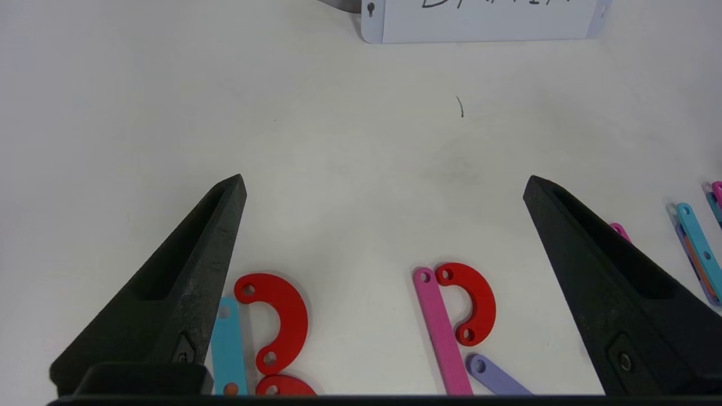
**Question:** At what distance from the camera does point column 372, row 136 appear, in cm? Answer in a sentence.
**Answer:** That's 34.9 cm.

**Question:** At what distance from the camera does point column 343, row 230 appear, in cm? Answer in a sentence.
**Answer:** That's 30.6 cm.

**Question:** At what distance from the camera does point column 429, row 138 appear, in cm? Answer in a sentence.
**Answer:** That's 36.3 cm.

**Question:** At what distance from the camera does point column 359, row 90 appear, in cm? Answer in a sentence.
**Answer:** That's 36.6 cm.

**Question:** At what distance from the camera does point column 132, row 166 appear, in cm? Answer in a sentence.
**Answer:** That's 28.7 cm.

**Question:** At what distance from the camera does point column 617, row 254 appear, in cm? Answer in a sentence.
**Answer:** That's 9.0 cm.

